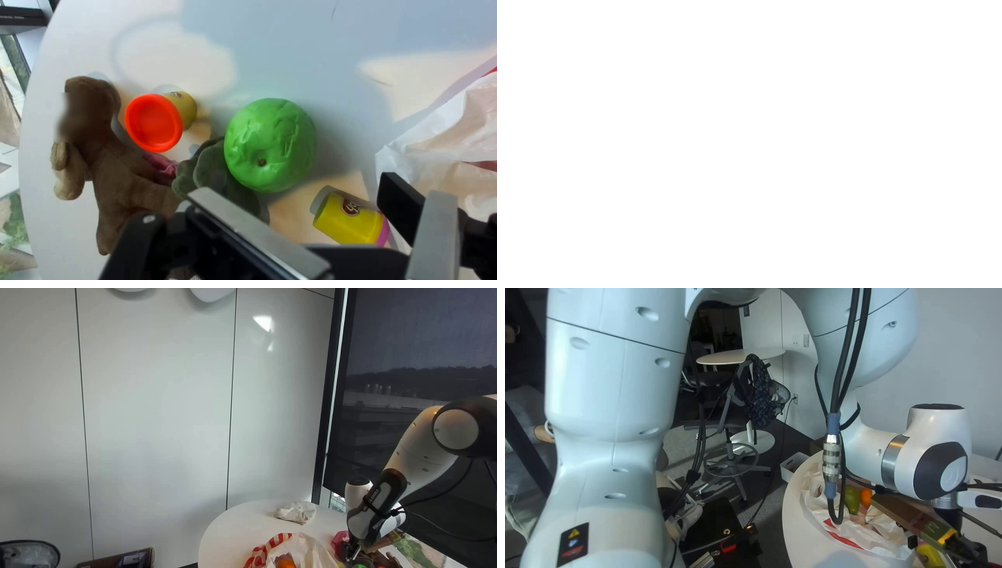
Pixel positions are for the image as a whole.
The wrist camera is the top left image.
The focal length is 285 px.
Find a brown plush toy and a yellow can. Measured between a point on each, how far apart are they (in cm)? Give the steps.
Brown plush toy: pixel (128, 190), depth ≈ 26.4 cm
Yellow can: pixel (345, 222), depth ≈ 25.5 cm
Offset in the image plane ≈ 20.0 cm
Depth offset = 26.4 - 25.5 = 0.9 cm
Total distance = √(offset in the image plane² + depth offset²) = √(20.0² + 0.9²) = 20.0 cm
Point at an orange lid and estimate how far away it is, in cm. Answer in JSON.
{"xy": [153, 123], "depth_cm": 24.9}
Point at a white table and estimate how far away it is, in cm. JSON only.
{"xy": [341, 27], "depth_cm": 23.4}
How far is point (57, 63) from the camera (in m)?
0.309
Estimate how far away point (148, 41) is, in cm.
27.6
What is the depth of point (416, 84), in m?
0.236
